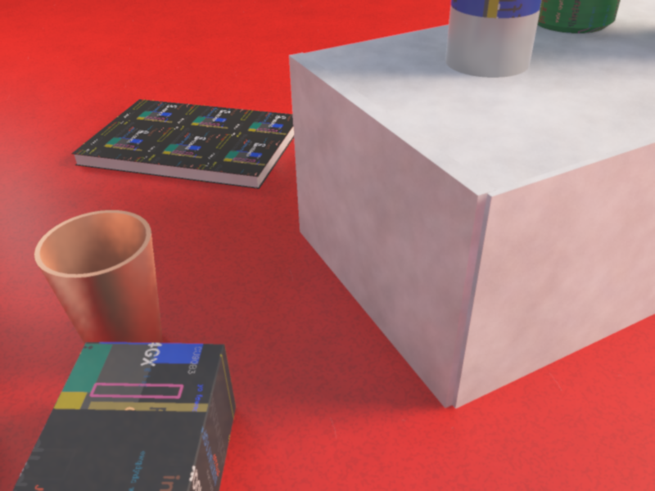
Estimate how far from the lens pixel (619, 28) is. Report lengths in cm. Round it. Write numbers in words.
forty-nine centimetres

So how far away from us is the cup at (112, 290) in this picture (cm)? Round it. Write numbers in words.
thirty-seven centimetres

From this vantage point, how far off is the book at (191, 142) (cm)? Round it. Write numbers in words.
sixty-seven centimetres

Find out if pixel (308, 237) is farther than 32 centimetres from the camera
yes

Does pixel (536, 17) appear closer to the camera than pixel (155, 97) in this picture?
yes

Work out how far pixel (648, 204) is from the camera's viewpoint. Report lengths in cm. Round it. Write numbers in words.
thirty-seven centimetres

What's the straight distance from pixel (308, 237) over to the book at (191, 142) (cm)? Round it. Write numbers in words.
twenty-two centimetres

